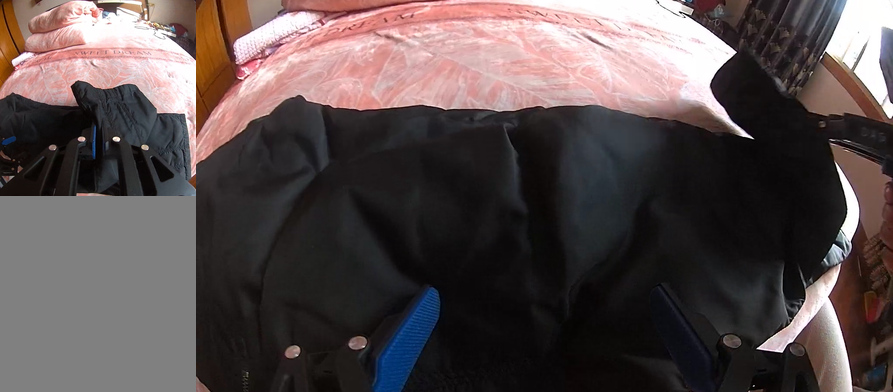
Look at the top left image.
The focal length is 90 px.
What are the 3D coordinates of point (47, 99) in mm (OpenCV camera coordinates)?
(-176, 5, 289)

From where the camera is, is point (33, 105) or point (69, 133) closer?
point (69, 133)

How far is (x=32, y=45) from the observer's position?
1.763 ft

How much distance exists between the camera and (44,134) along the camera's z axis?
181mm

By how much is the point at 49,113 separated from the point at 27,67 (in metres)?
0.561

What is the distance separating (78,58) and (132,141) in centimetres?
40.8

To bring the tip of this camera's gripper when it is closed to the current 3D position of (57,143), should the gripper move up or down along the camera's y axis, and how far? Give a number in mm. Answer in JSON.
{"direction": "down", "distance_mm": 62}

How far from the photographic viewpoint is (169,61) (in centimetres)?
34.4

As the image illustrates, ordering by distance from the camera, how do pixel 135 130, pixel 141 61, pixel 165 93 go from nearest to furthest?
pixel 135 130 → pixel 165 93 → pixel 141 61

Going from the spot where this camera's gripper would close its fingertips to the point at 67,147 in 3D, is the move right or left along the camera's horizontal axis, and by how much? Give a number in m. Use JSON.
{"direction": "left", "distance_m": 0.027}

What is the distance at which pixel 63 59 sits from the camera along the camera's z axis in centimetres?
44.3

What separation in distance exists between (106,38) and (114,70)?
0.422 metres

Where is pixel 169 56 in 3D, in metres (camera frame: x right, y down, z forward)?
(0.405, -0.238, 0.372)

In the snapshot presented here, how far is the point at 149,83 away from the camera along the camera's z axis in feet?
0.896

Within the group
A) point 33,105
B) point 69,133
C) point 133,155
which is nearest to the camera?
point 133,155

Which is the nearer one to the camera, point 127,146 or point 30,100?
point 127,146

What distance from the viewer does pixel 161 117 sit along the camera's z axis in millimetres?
188

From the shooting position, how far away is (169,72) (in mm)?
294

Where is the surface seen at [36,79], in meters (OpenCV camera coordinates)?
(-0.302, -0.091, 0.378)

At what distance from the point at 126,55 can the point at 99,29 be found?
0.596 m

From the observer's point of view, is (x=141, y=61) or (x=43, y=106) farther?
(x=141, y=61)

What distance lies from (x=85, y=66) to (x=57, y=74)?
0.126 metres

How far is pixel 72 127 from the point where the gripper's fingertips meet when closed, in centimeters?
8.6

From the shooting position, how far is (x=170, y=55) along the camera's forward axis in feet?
1.236

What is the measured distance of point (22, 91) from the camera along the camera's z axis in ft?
1.132

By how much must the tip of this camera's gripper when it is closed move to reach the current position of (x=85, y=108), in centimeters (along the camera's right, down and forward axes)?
(-2.1, -2.1, 1.7)

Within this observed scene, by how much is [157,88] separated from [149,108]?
121 millimetres
